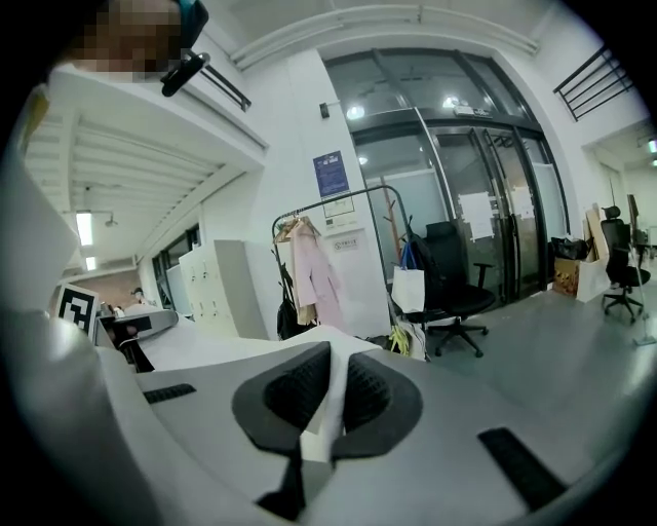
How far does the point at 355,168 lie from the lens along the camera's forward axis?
139.6cm

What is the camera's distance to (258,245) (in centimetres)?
177.8

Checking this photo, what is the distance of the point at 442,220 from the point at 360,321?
1.520 m

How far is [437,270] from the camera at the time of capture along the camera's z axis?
2.968 feet

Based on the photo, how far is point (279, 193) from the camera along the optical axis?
1624 millimetres

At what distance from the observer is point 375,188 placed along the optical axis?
1030 mm

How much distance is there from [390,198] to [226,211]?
2.165 metres

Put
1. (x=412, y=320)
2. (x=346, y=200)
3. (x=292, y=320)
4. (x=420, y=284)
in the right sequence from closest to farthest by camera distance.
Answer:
1. (x=420, y=284)
2. (x=412, y=320)
3. (x=292, y=320)
4. (x=346, y=200)

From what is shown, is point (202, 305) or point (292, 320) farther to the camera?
point (202, 305)

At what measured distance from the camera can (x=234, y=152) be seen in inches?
47.59

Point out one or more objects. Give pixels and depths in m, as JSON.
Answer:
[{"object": "clothes rack", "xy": [339, 197], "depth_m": 1.099}]

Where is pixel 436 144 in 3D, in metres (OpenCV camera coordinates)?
(1.290, -1.508, 1.436)

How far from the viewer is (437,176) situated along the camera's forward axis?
150.9 cm

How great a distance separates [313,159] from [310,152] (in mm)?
107

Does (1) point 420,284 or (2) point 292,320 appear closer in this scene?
(1) point 420,284

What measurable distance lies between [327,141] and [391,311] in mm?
1945

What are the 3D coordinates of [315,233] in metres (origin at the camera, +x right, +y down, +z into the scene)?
(-0.152, -0.268, 1.313)

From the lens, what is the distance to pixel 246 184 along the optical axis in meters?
1.715
